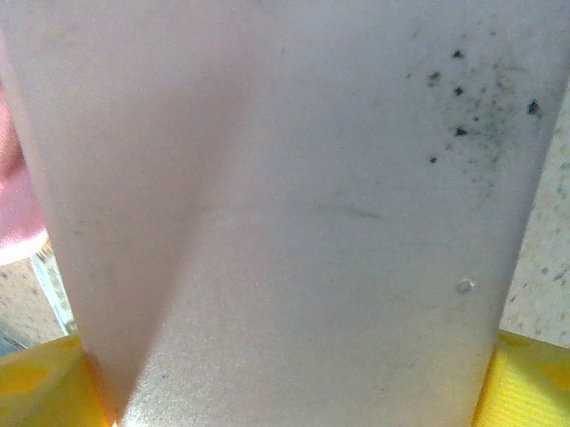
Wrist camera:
The surface at (482,43) has a depth from the camera of 4.3 cm.
In camera coordinates, the surface at (85,383) has a depth of 6.1 cm.
The depth of the surface at (254,76) is 4.5 cm.
From where the picture was taken, the surface at (80,343) is about 6.4 cm away.
Seen from the camera, the surface at (69,152) lies at a depth of 4.9 cm.
Measured in 3D, the distance from the surface at (98,363) to the surface at (69,152) is 3.8 cm.
The distance between the lens and the surface at (49,394) is 5.2 cm.
